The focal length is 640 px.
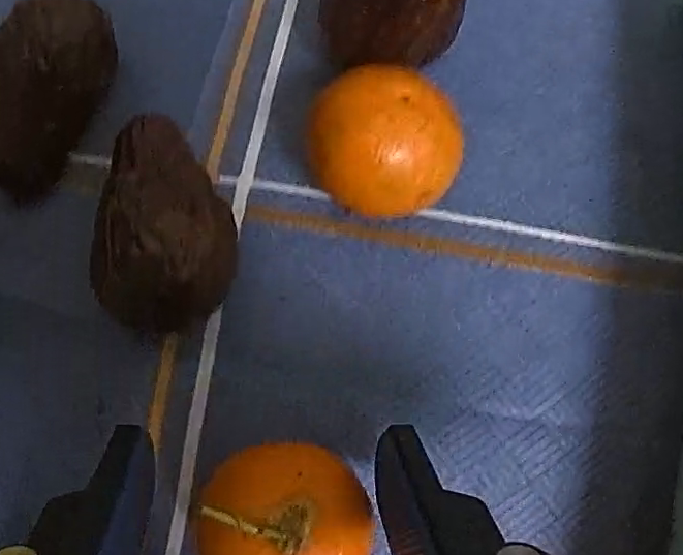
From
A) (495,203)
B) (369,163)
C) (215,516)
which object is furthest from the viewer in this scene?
(495,203)

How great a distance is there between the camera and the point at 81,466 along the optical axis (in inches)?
5.46

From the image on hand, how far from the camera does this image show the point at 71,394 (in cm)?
14.4

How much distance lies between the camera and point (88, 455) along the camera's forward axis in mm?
139

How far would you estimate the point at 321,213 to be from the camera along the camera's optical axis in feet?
0.504

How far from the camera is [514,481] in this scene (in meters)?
0.135

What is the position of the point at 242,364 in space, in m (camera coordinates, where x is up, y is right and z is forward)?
(-0.020, -0.023, 0.144)

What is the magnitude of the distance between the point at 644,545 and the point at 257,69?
0.157m

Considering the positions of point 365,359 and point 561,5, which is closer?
point 365,359

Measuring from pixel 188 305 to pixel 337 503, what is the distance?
5.1 cm

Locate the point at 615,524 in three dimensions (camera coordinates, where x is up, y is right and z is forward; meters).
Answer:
(-0.057, 0.065, 0.130)

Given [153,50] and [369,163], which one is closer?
[369,163]

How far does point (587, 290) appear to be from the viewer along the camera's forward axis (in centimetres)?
14.6

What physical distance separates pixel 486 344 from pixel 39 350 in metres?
0.110

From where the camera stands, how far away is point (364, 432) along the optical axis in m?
0.139

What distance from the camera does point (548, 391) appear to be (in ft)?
0.458

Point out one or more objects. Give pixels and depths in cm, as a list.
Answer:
- dark wrinkled fruit (393, 4): 13.0 cm

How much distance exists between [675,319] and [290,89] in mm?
116
